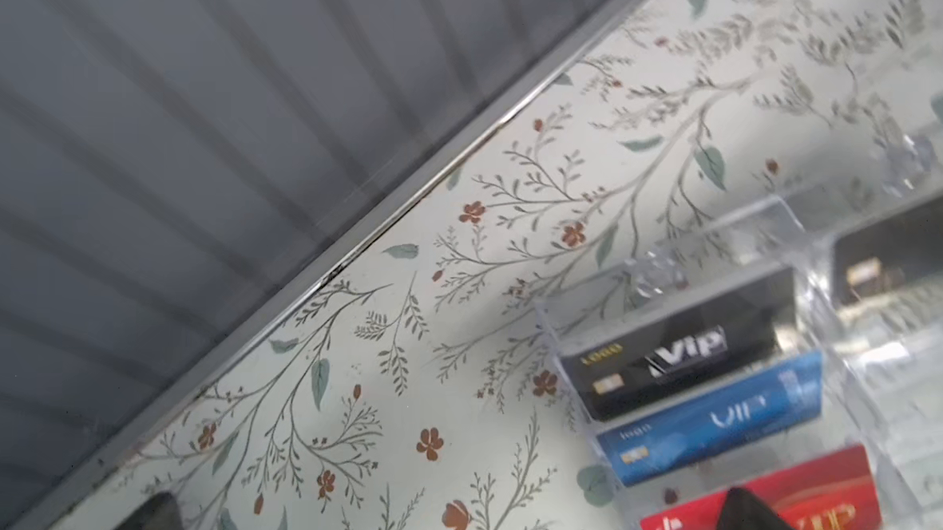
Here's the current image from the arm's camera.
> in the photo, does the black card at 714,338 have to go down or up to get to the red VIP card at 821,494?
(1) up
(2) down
(2)
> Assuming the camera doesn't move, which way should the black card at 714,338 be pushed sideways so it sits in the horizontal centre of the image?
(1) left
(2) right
(1)
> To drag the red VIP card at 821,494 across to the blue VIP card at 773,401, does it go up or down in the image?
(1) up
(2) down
(1)
